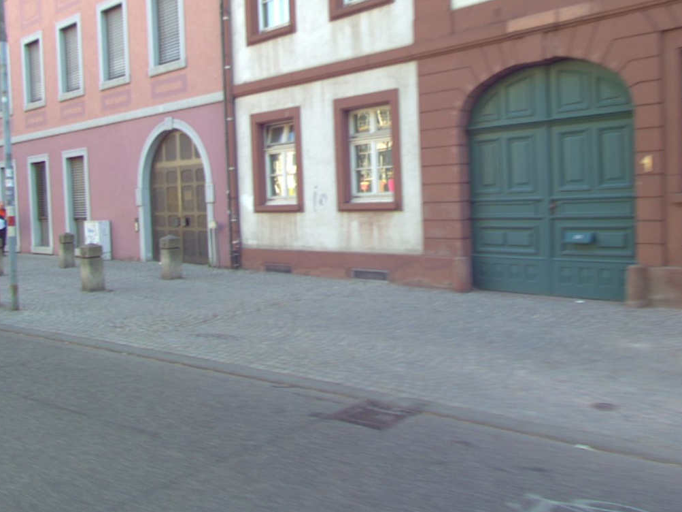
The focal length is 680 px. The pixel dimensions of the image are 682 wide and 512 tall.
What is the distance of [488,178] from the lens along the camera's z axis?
1027 cm

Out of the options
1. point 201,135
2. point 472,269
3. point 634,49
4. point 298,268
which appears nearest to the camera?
point 634,49

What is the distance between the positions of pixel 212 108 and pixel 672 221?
9.53m

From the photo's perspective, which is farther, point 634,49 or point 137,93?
point 137,93

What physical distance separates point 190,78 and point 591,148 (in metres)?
9.14

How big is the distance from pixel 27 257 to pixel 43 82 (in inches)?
214

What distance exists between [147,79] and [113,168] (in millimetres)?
2741

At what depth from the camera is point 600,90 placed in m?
8.94

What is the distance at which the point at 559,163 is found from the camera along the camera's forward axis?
371 inches

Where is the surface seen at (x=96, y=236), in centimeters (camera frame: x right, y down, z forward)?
(-639, -50, 1752)

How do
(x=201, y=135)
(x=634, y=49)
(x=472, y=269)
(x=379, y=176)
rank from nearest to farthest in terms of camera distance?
(x=634, y=49) < (x=472, y=269) < (x=379, y=176) < (x=201, y=135)

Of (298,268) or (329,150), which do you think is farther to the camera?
(298,268)

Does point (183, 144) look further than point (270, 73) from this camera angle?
Yes

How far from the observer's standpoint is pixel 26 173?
2091cm

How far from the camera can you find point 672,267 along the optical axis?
8.32m

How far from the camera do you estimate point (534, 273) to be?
9.86 meters

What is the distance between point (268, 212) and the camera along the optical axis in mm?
13391

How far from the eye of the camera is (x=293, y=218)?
12954 millimetres

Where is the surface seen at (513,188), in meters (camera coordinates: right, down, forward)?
(2.51, -0.96, 9.97)

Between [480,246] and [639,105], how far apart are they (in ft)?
9.84

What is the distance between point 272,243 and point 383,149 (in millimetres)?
3188

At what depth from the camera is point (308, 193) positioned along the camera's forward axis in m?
12.6

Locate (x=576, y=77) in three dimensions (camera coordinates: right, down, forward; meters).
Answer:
(3.18, -2.35, 9.15)
